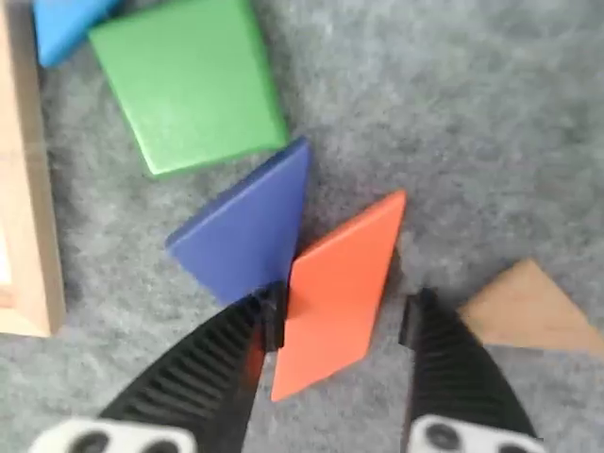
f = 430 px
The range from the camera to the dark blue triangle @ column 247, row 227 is 11 cm.
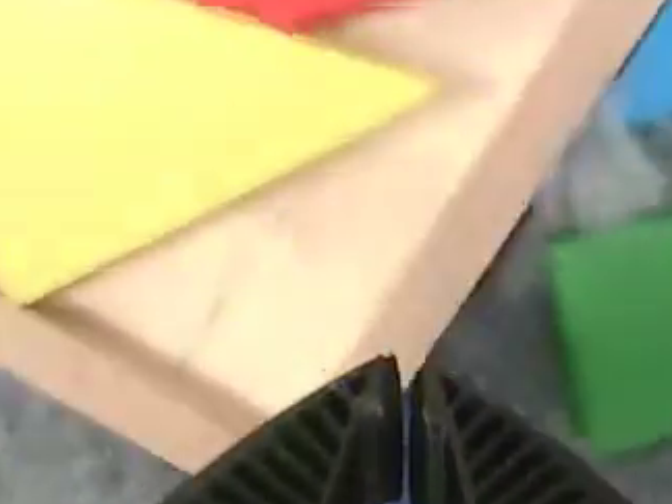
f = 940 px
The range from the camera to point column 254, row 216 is 15 cm.
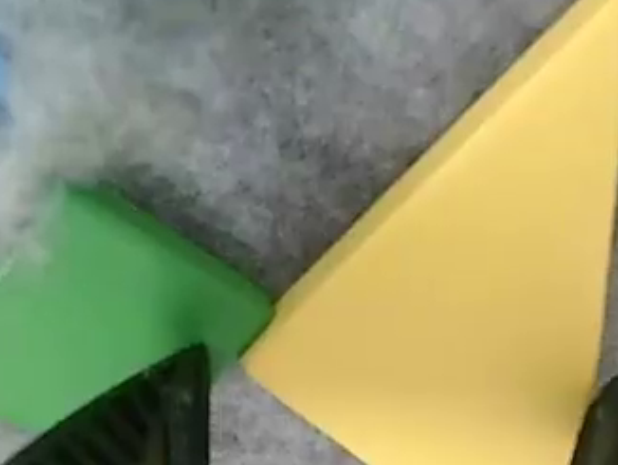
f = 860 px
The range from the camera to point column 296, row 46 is 11 cm.
